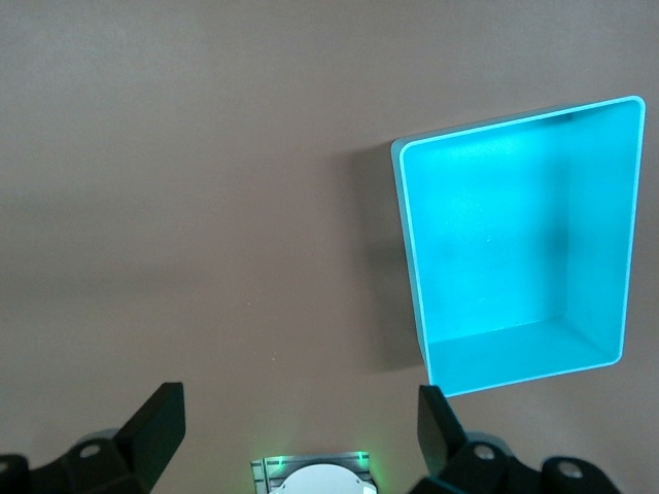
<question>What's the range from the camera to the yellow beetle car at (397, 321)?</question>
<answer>No yellow beetle car in view.</answer>
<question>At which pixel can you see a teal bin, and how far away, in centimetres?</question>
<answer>(410, 237), 43.5 centimetres</answer>
